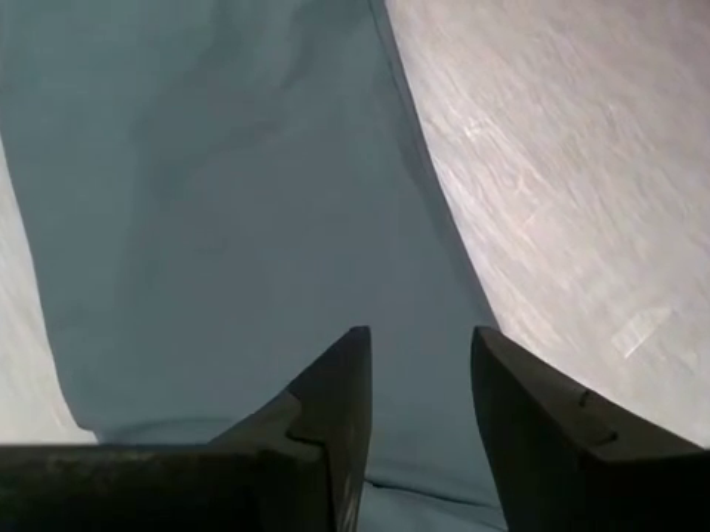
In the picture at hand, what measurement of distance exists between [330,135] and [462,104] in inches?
3.31

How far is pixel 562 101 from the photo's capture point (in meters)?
0.289

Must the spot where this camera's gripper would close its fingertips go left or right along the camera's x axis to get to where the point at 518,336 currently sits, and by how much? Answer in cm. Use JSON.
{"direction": "right", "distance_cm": 8.0}

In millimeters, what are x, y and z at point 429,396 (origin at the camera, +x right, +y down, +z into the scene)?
(42, 73, 263)

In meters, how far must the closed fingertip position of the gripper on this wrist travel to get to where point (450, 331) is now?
0.166

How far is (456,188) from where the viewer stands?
28.5 cm

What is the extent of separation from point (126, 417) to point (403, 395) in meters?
0.158

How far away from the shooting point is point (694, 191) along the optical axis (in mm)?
277

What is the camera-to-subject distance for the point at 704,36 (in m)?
0.290

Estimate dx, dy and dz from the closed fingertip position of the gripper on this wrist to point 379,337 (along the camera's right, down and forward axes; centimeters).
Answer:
(-0.1, 2.2, 16.1)

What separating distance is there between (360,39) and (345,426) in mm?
280

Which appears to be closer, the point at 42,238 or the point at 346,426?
the point at 346,426

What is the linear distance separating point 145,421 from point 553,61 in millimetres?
327

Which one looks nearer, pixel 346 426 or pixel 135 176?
pixel 346 426

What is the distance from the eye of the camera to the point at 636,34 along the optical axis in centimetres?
29.3

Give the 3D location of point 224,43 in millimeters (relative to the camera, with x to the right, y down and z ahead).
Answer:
(-82, -140, 301)

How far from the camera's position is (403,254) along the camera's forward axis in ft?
0.906

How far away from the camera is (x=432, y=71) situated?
0.972ft

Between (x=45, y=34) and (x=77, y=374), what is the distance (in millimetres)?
211

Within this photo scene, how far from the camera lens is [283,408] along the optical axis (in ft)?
0.219

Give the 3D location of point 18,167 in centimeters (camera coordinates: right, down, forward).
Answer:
(-20.3, -5.9, 29.4)

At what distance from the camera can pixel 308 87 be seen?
0.963 feet

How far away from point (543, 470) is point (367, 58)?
0.905 feet

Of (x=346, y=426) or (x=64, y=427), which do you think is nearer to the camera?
(x=346, y=426)

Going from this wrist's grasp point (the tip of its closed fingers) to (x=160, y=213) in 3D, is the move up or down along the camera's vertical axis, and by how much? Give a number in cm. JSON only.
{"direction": "up", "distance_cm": 5.0}
